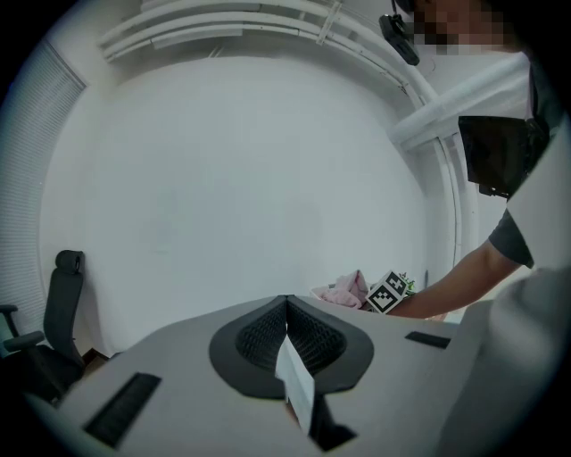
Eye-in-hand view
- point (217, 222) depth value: 592 mm.
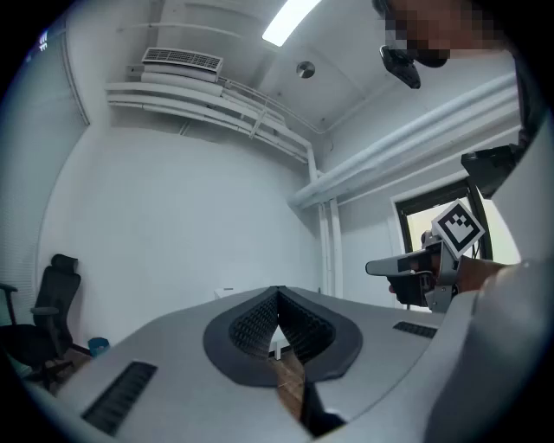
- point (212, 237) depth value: 1231 mm.
